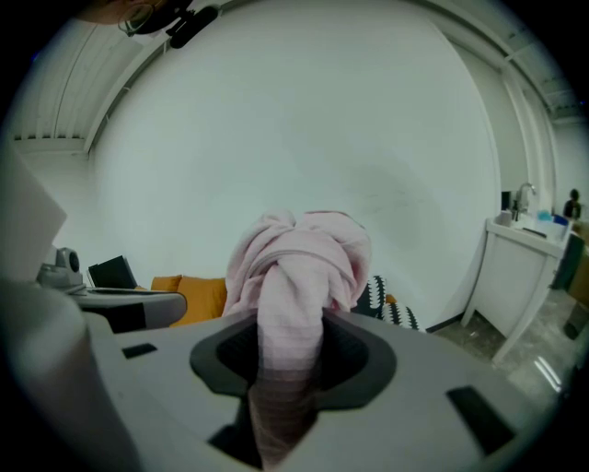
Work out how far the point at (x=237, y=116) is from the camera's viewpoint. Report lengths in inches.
18.1 in

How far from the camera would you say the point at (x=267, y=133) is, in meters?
0.471 m

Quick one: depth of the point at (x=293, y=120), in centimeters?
44.7 cm

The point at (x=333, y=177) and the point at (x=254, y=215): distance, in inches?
13.7 in

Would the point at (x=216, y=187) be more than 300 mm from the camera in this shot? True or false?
True

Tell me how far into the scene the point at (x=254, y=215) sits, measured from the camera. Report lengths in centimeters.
56.1 cm

